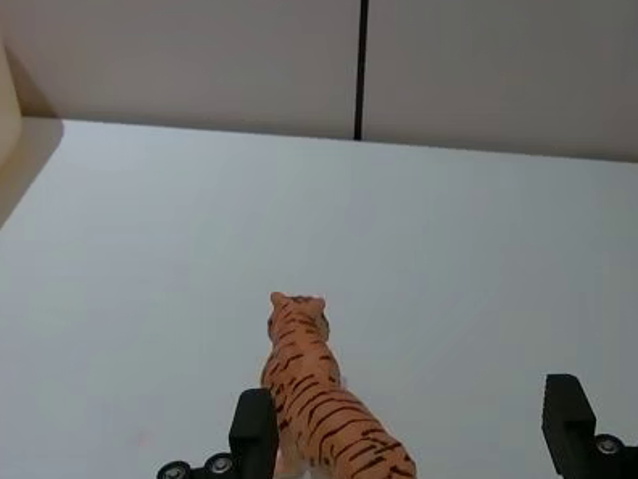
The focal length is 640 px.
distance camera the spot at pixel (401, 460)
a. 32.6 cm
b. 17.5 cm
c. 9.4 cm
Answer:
b
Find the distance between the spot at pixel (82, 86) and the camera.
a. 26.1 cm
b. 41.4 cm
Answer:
b
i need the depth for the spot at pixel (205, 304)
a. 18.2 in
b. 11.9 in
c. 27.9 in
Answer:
b
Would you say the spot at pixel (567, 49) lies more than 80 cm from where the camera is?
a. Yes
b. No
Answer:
b
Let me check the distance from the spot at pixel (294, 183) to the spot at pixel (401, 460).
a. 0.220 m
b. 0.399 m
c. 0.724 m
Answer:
a
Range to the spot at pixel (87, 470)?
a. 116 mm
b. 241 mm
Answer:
b
